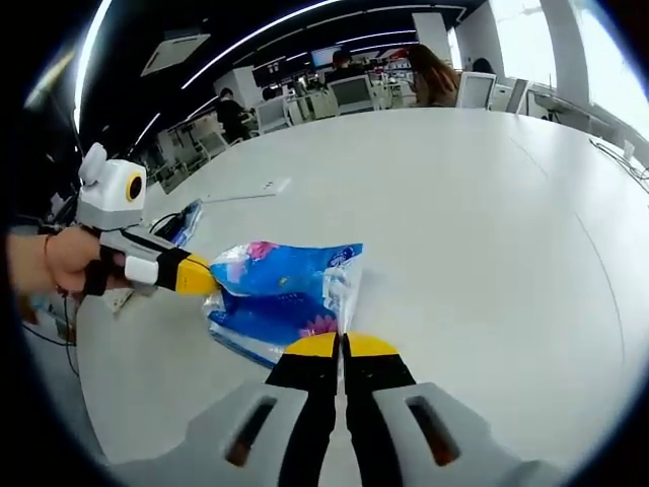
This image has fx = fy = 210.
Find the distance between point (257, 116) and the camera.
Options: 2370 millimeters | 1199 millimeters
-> 2370 millimeters
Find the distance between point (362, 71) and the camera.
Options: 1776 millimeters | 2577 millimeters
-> 1776 millimeters
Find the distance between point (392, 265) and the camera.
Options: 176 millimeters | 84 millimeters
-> 176 millimeters
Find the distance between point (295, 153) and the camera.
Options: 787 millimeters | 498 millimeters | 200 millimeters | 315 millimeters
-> 498 millimeters
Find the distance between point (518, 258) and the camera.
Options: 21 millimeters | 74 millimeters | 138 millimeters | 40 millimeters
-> 138 millimeters
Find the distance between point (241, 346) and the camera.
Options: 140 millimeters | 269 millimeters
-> 140 millimeters
